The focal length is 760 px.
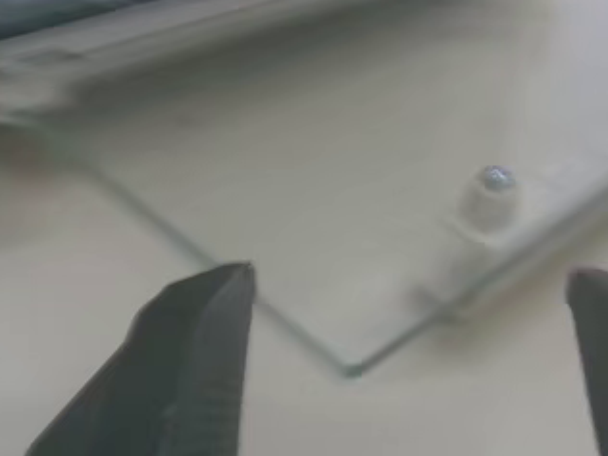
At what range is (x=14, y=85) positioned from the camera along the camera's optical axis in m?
0.21

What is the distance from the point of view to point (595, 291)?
91 millimetres

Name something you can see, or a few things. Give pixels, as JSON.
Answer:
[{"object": "door", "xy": [514, 147]}]

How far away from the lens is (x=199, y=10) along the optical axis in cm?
23.8

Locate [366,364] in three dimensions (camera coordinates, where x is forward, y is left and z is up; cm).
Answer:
(17.1, -1.4, -3.1)

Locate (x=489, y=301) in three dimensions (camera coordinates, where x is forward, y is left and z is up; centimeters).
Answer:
(18.8, -4.7, -1.8)

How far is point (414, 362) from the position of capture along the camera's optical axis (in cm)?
17.2

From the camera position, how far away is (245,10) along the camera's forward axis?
0.25 meters

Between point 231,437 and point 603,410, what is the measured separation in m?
0.04

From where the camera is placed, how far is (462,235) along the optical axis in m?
0.20

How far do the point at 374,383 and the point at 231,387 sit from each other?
8.6cm

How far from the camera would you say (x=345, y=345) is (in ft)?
0.57

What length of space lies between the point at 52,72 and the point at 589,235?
6.13 inches

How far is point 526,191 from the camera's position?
22.3 centimetres
